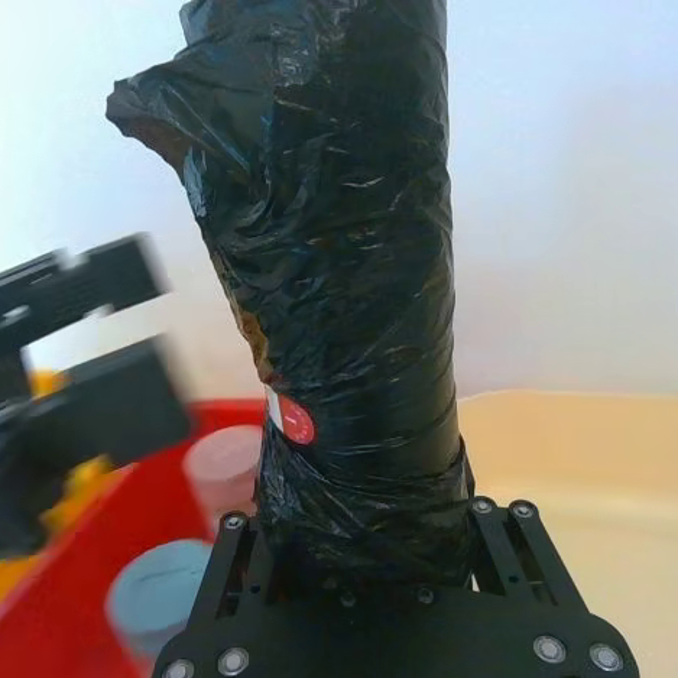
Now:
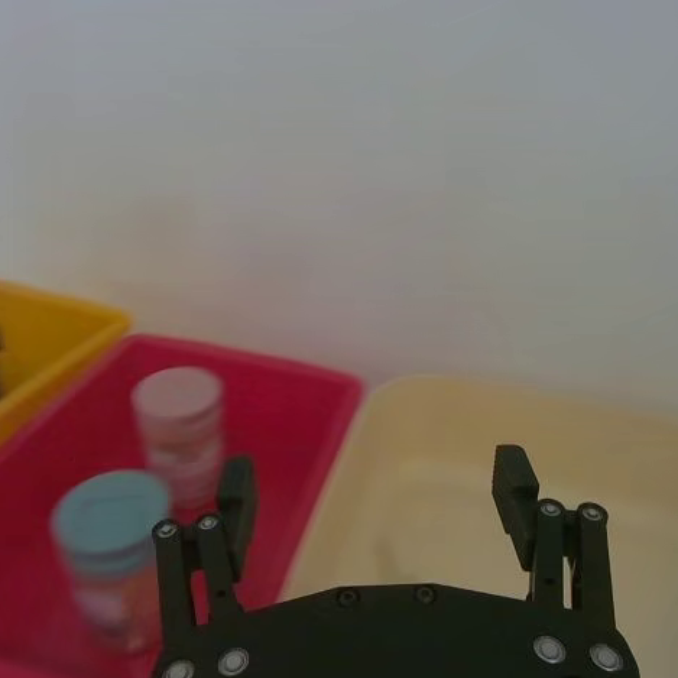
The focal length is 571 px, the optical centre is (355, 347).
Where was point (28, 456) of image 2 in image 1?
[91, 537]
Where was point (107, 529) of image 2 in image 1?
[160, 604]
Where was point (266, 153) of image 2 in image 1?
hidden
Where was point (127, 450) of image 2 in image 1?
[195, 518]
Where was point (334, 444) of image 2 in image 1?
hidden
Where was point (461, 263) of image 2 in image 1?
[498, 272]
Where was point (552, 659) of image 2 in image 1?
on the gripper
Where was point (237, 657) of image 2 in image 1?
on the gripper
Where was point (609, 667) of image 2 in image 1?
on the gripper
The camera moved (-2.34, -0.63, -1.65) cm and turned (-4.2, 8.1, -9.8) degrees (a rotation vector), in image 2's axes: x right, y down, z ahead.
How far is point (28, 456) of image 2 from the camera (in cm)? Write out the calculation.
In image 1: (91, 537)
Lens distortion: small
With the camera's turn undone = (91, 537) rotated by (4.2, -8.1, 9.8) degrees = (-36, 448)
Shift in x = -36 − 28 = -64 px
Pixels from centre = -36 − 355 = -391 px
Depth = (focal length × move right − pixels from centre × move ahead) ÷ shift = (571 × (-2.34) − (-391) × (-1.65)) ÷ (-64) = (-1336.14 − 645.15) ÷ (-64) = -1981.29 ÷ (-64) = 31.0 cm
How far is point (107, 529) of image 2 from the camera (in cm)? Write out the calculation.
In image 1: (160, 604)
Lens distortion: small
With the camera's turn undone = (160, 604) rotated by (4.2, -8.1, 9.8) degrees = (32, 525)
Shift in x = 32 − 107 = -75 px
Pixels from centre = 32 − 355 = -323 px
Depth = (focal length × move right − pixels from centre × move ahead) ÷ shift = (571 × (-2.34) − (-323) × (-1.65)) ÷ (-75) = (-1336.14 − 532.95) ÷ (-75) = -1869.09 ÷ (-75) = 24.9 cm
